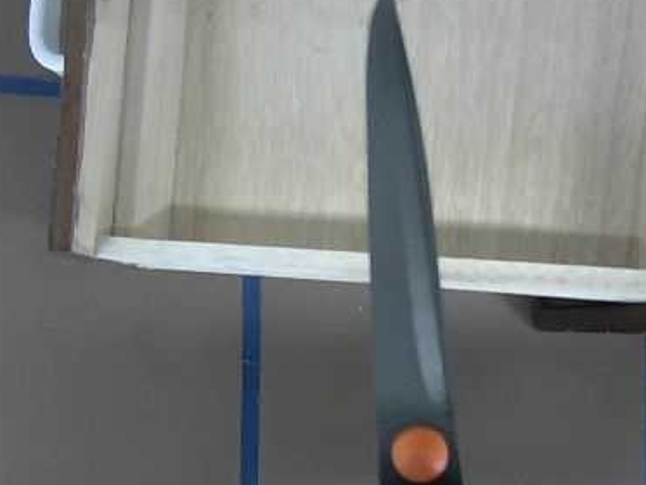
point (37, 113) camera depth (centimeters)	43
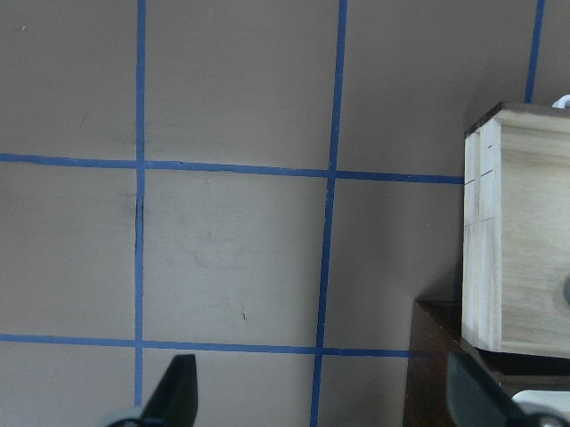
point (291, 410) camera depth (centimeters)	57
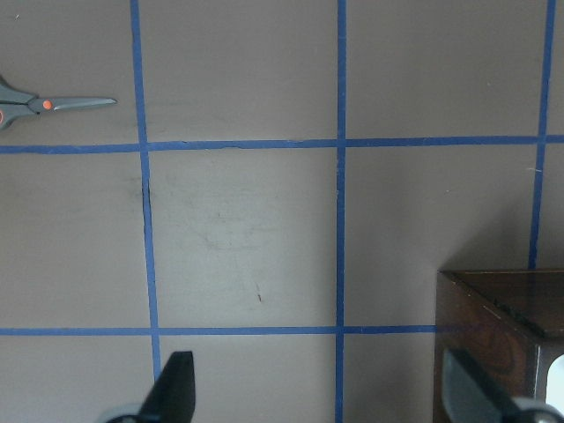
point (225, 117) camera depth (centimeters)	49
